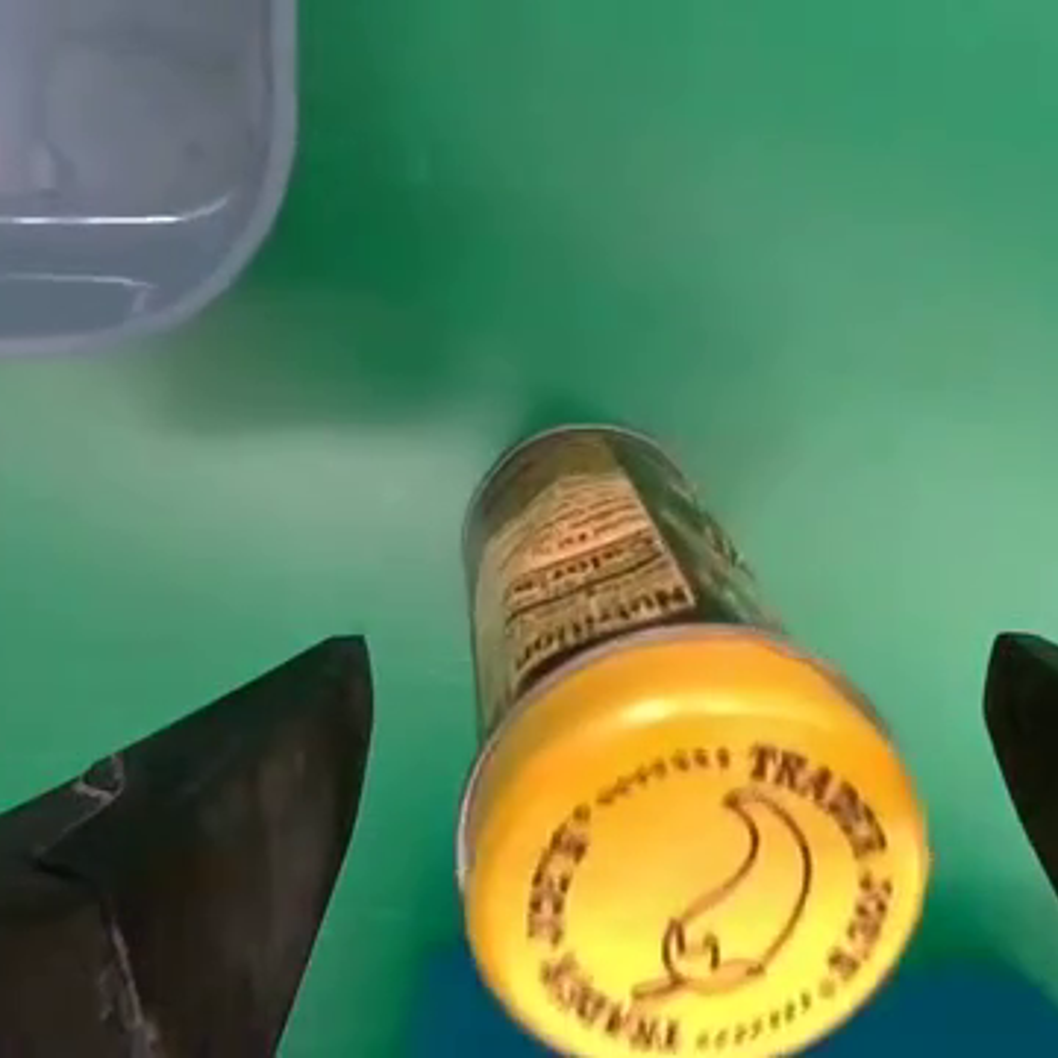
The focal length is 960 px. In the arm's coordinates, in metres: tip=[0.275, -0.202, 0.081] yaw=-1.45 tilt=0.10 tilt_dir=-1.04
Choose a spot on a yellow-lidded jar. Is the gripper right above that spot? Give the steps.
Yellow-lidded jar: at (692, 841)
Going straight down, the gripper lands at: (706, 687)
Offset right in the image ≈ -0.005 m
Offset up in the image ≈ -0.005 m
Image right, in the arm's axes = (cos(yaw), sin(yaw)) = (cos(-1.45), sin(-1.45)) = (0.121, -0.993)
Image up, in the arm's axes = (-sin(yaw), cos(yaw)) = (0.993, 0.121)
Move = offset right × image right + offset up × image up = -0.005 × (0.121, -0.993) + (-0.005) × (0.993, 0.121) = (-0.006, 0.004) m
Target = tip + move = (0.275, -0.202) + (-0.006, 0.004) = (0.269, -0.198) m
Distance to move = √((-0.006)² + 0.004²) = 0.007 m
Lined up (within 0.02 m)? 0.007 < 0.02, so yes
